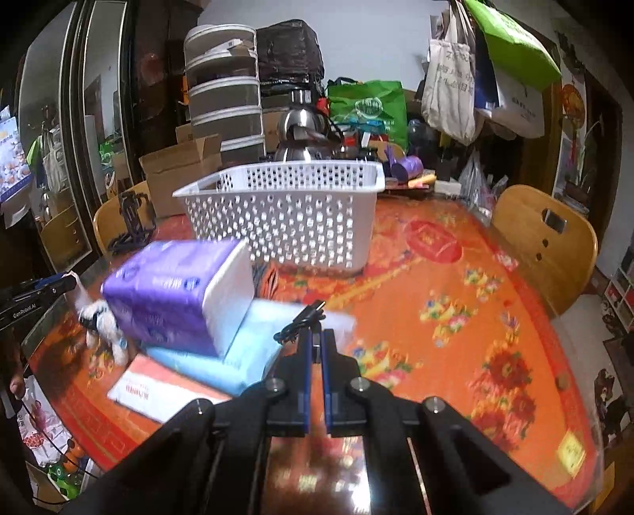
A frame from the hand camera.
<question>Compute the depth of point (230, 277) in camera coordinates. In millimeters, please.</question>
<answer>approx. 188 millimeters</answer>
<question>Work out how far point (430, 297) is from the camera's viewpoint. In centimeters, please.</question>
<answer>approx. 28.8 centimeters</answer>
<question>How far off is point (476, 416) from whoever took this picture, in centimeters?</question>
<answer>approx. 15.2 centimeters</answer>
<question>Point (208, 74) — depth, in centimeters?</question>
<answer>approx. 53.7 centimeters</answer>
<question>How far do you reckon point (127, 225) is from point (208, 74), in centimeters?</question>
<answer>approx. 55.0 centimeters</answer>
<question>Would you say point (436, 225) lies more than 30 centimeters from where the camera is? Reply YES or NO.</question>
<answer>YES</answer>
